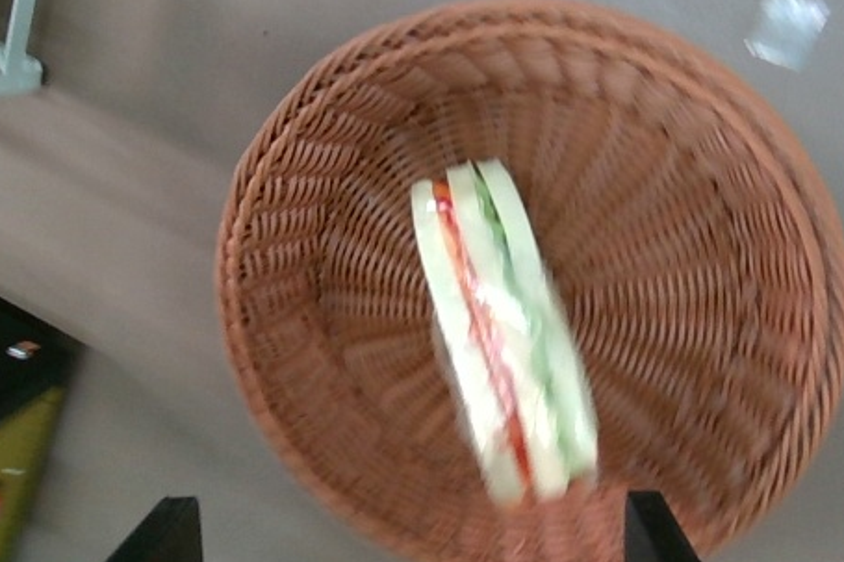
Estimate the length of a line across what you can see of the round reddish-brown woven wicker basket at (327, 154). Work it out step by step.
Real span ≈ 28.6 cm
Opposite edges: (240, 387), (830, 199)
Apparent span = √((830 - 240)² + (387 - 199)²) = 619 px
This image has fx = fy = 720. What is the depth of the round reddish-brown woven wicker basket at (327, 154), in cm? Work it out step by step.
Distance from the camera = focal length × real span / apparent span = 720 × 28.6 / 619 = 33.3 cm
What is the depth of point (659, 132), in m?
0.337
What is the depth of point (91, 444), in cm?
46.9
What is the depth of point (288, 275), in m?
0.373
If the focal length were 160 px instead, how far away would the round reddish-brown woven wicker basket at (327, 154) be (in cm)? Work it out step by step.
Distance from the camera = focal length × real span / apparent span = 160 × 28.6 / 619 = 7.4 cm
